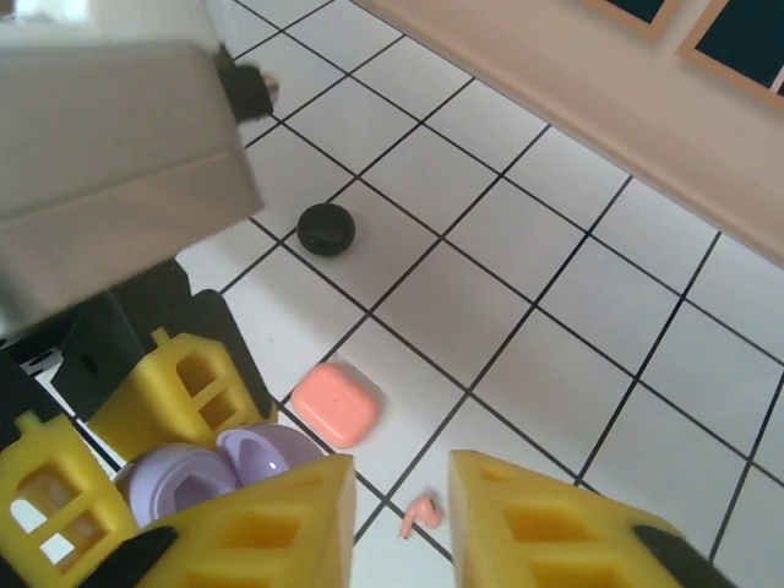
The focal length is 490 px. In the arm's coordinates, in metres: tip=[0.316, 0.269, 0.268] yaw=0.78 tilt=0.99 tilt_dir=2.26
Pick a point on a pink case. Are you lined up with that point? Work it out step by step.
Pink case: pixel (333, 404)
Spot straight below the gripper: (353, 546)
Offset right in the image ≈ -0.017 m
Offset up in the image ≈ 0.088 m
Image right, in the arm's axes = (cos(yaw), sin(yaw)) = (cos(0.78), sin(0.78)) = (0.711, 0.703)
Image up, in the arm's axes = (-sin(yaw), cos(yaw)) = (-0.703, 0.711)
Move = offset right × image right + offset up × image up = -0.017 × (0.711, 0.703) + 0.088 × (-0.703, 0.711) = (-0.074, 0.051) m
Goal = tip + move = (0.316, 0.269) + (-0.074, 0.051) = (0.242, 0.320) m
Length of the move = √((-0.074)² + 0.051²) = 0.090 m
Lined up (within 0.02 m)? 0.090 ≥ 0.02, so no
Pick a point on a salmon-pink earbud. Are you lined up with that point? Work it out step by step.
Salmon-pink earbud: pixel (423, 508)
Spot straight below the gripper: (353, 546)
Offset right in the image ≈ 0.045 m
Offset up in the image ≈ 0.021 m
Image right, in the arm's axes = (cos(yaw), sin(yaw)) = (cos(0.78), sin(0.78)) = (0.711, 0.703)
Image up, in the arm's axes = (-sin(yaw), cos(yaw)) = (-0.703, 0.711)
Move = offset right × image right + offset up × image up = 0.045 × (0.711, 0.703) + 0.021 × (-0.703, 0.711) = (0.017, 0.047) m
Goal = tip + move = (0.316, 0.269) + (0.017, 0.047) = (0.333, 0.316) m
Length of the move = √(0.017² + 0.047²) = 0.050 m
Lined up (within 0.02 m)? 0.050 ≥ 0.02, so no
